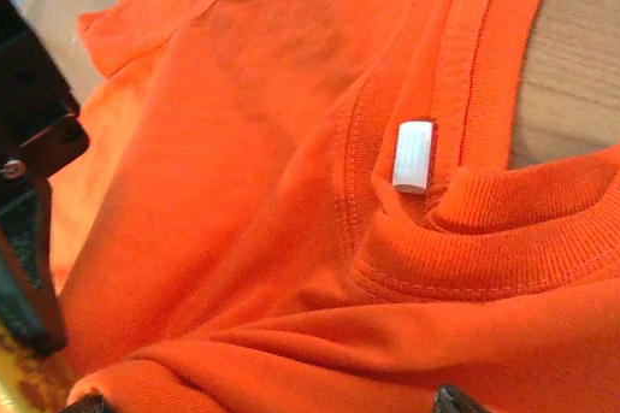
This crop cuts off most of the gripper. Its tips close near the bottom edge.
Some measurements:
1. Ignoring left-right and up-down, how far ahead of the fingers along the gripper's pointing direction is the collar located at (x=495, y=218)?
Around 5.5 cm to go.
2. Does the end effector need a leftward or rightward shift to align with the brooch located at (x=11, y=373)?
For the brooch located at (x=11, y=373), it's left.
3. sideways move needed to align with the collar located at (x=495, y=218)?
Probably 6.2 cm to the right.
